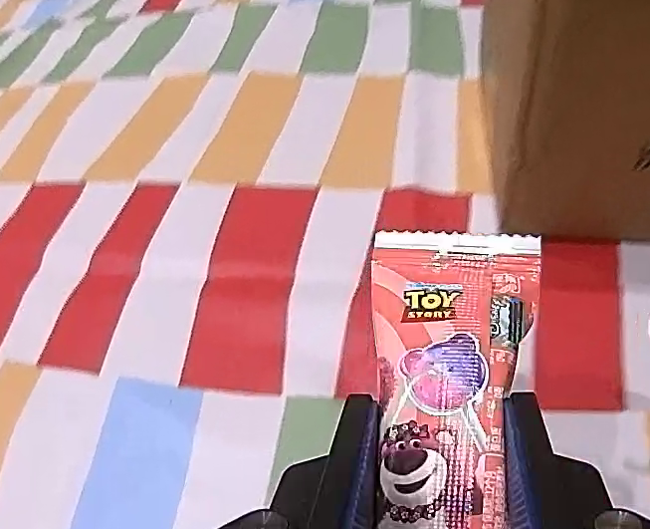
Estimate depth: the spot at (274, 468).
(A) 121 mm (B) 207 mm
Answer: (B) 207 mm
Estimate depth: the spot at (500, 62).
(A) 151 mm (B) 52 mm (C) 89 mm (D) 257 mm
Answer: (D) 257 mm
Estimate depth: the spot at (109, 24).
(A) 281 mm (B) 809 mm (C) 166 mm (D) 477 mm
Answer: (D) 477 mm
